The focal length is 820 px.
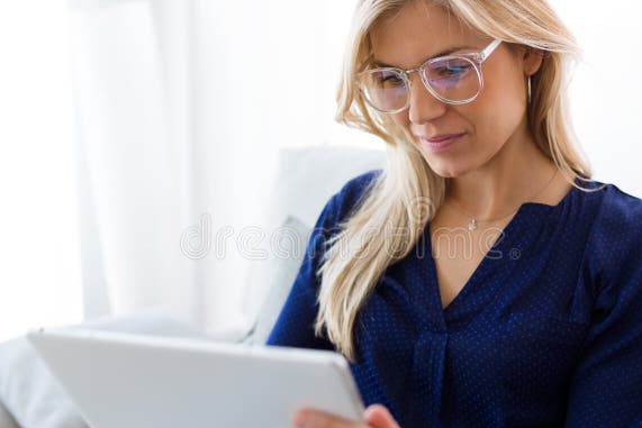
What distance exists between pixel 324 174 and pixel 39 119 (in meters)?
1.20

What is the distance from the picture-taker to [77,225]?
2.61 meters

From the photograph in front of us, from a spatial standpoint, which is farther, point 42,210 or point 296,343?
point 42,210

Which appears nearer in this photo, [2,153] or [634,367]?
[634,367]

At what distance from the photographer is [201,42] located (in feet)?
8.98

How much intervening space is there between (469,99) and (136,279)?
1.88 metres

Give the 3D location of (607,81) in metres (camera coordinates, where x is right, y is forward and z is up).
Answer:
(0.57, 1.62, 0.27)

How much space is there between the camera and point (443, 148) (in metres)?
1.10

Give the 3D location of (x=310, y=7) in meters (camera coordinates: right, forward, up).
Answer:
(-0.03, 2.38, 0.60)

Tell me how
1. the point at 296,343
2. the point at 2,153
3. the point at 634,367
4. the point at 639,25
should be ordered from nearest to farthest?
1. the point at 634,367
2. the point at 296,343
3. the point at 639,25
4. the point at 2,153

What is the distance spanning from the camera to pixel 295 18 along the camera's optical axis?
7.97ft

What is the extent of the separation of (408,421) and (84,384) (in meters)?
0.48

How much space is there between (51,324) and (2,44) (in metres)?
0.85

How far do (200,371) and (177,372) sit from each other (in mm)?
31

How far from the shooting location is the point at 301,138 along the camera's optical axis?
2.49 m

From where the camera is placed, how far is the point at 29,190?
2512mm

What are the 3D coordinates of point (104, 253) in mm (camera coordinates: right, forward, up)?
(-698, 2660, -127)

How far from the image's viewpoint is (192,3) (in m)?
2.72

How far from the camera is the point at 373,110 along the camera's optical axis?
1.23 metres

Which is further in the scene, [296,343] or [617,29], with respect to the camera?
[617,29]

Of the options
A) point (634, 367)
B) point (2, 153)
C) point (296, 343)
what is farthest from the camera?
point (2, 153)

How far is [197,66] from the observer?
109 inches

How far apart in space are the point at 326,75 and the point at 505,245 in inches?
53.5
